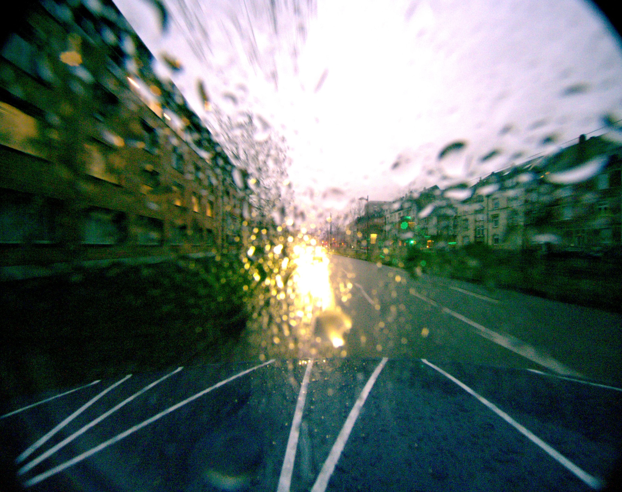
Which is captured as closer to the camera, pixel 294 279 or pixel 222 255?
pixel 294 279

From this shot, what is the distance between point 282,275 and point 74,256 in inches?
381

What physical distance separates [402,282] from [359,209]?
20883 millimetres

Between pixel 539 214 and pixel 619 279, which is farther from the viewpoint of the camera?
pixel 539 214

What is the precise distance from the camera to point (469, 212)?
50.2m

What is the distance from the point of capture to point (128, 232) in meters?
13.6

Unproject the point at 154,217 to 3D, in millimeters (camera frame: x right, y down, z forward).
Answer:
(-11572, -2258, 15996)

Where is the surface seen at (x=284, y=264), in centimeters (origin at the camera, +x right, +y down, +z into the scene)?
(-212, 122, 1692)

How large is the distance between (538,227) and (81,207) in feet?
179

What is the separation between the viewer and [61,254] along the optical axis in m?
9.69

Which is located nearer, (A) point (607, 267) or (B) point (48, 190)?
(B) point (48, 190)

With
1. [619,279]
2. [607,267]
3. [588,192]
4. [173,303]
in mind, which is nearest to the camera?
[173,303]

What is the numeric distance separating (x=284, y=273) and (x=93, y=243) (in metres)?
10.5

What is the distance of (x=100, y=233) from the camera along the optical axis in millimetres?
12016

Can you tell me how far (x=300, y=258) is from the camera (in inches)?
1040

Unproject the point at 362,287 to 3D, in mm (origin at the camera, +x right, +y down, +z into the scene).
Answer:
(1894, 1442, 8150)

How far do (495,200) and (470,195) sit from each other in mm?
6051

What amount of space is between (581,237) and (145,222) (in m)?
51.7

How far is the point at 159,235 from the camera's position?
675 inches

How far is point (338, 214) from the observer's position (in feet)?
135

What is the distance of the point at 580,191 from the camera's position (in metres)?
30.4

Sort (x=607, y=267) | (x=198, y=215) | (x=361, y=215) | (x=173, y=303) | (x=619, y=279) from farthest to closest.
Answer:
1. (x=361, y=215)
2. (x=198, y=215)
3. (x=607, y=267)
4. (x=619, y=279)
5. (x=173, y=303)

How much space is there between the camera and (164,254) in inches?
676
